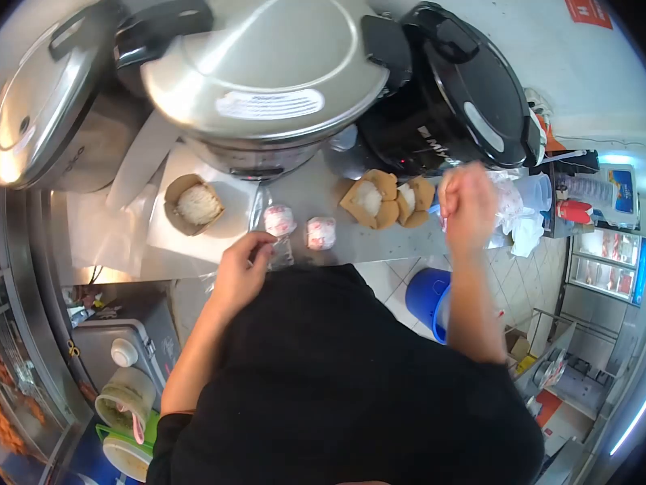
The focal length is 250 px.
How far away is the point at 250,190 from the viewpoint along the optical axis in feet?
1.951

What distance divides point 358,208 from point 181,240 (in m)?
0.468

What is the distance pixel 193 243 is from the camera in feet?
1.850

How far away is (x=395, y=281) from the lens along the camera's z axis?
168.8 cm

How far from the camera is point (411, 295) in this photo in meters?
1.836

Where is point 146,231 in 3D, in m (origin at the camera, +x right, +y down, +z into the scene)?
(-0.456, -0.032, 0.527)

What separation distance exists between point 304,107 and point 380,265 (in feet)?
4.552

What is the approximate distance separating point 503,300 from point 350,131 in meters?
2.711

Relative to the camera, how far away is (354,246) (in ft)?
2.343

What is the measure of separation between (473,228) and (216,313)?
371 millimetres

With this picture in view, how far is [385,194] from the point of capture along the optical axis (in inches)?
25.37

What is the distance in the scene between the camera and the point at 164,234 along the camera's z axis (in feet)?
1.780

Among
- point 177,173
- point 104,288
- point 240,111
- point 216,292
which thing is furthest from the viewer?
point 104,288

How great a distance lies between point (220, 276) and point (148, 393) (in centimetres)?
54.8

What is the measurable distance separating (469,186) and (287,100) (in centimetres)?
22.6

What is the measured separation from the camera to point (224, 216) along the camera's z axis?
0.581 meters

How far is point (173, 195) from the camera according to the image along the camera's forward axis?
47.0 cm

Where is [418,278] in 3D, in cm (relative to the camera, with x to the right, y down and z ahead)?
(73.0, 26.8, 178.3)

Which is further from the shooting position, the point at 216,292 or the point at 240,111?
the point at 216,292

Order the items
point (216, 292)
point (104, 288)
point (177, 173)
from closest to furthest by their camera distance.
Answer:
point (216, 292), point (177, 173), point (104, 288)

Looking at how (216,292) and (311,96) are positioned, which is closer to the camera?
(311,96)

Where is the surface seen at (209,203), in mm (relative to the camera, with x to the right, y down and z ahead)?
(-266, -93, 536)
